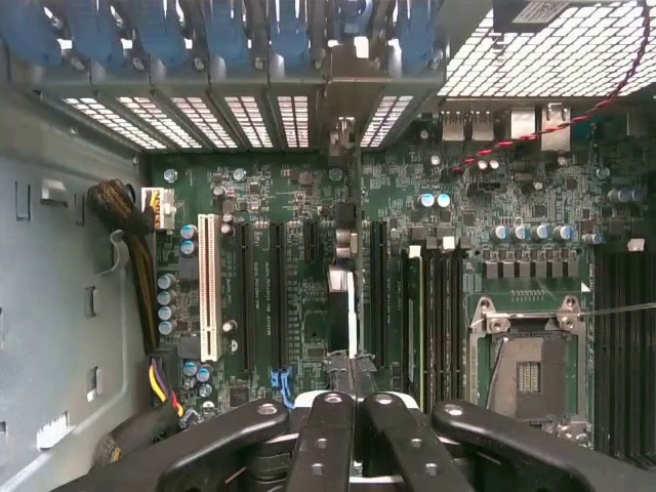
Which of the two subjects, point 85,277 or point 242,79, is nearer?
point 242,79

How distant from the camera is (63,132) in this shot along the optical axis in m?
0.17

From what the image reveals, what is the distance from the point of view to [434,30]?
126 millimetres

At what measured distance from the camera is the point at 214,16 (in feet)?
0.39

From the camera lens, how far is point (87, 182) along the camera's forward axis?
7.28 inches

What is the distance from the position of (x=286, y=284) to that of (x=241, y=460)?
6.13 inches

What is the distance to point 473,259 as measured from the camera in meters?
0.25

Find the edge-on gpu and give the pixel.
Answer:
[344, 306]

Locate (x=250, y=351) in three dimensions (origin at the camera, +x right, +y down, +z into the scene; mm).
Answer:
(-47, 61, 246)

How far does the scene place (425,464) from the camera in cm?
7.7

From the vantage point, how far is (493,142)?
9.61 inches

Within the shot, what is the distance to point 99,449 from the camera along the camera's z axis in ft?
0.60

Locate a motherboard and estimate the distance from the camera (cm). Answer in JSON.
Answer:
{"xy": [533, 205], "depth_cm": 25.3}

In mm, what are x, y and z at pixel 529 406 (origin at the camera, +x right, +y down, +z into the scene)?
(128, 98, 253)

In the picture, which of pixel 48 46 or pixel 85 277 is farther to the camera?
pixel 85 277

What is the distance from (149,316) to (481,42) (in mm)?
218

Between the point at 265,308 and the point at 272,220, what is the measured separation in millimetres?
53

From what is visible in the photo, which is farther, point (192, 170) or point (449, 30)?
point (192, 170)

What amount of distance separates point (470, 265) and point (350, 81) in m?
0.15
